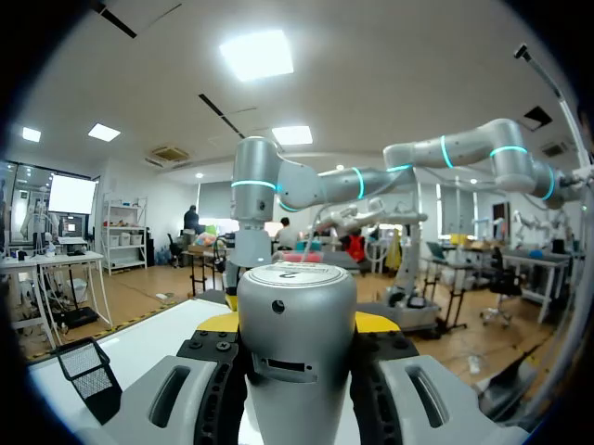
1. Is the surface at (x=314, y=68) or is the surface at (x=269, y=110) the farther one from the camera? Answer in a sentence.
Between the surface at (x=314, y=68) and the surface at (x=269, y=110), the greater distance from the camera belongs to the surface at (x=269, y=110).
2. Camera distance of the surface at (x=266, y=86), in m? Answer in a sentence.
The distance between the camera and the surface at (x=266, y=86) comes out to 1.82 m.
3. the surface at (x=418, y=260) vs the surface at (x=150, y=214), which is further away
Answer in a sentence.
When the surface at (x=418, y=260) and the surface at (x=150, y=214) are compared by camera distance, the farther is the surface at (x=150, y=214).
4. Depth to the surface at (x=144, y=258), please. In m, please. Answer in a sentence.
The estimated depth of the surface at (x=144, y=258) from the camera is 3.68 m.
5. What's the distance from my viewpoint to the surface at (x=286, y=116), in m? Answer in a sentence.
In this image, the depth of the surface at (x=286, y=116) is roughly 2.51 m.
